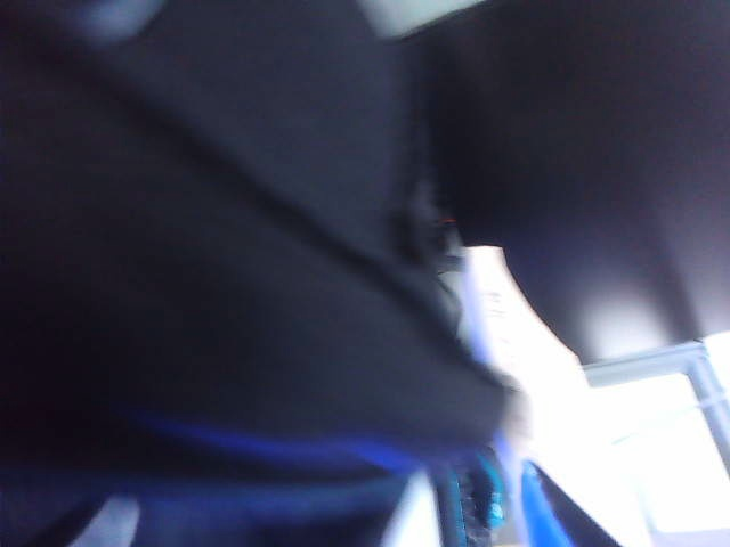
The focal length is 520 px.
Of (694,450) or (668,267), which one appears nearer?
(668,267)

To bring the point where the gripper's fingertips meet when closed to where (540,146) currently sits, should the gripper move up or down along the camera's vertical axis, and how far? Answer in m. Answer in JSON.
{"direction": "up", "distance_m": 0.157}

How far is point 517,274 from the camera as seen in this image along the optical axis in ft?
2.013

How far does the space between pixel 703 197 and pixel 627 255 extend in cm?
9.5

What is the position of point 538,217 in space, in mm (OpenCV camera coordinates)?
(172, -61, 544)

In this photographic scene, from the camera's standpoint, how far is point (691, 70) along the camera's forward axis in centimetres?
41.7

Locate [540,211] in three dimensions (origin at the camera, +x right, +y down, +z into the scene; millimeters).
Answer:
(172, -66, 539)

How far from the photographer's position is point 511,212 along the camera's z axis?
543 mm

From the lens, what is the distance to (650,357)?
90.9 cm

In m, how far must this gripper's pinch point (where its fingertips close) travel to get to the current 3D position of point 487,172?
0.451

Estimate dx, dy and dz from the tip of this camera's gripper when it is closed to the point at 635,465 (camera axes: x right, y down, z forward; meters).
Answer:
(0.430, 0.270, 0.745)

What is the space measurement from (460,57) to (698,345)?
2.393 ft

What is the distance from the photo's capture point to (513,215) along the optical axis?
546 mm

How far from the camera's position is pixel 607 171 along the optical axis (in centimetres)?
49.5

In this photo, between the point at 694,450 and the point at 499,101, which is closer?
the point at 499,101

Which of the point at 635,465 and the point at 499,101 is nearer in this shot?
the point at 499,101

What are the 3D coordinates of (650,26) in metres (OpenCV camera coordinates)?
(0.210, -0.189, 0.395)

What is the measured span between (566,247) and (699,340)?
267 millimetres

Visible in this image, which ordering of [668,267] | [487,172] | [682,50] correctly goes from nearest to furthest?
[682,50]
[487,172]
[668,267]

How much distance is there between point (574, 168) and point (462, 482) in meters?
0.344

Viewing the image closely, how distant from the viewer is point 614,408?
903 millimetres

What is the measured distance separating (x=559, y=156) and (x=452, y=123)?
10.8cm

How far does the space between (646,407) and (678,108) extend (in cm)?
60.5

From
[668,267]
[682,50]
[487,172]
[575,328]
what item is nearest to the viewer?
[682,50]

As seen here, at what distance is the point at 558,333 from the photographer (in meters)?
0.694

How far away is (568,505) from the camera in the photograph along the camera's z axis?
82 millimetres
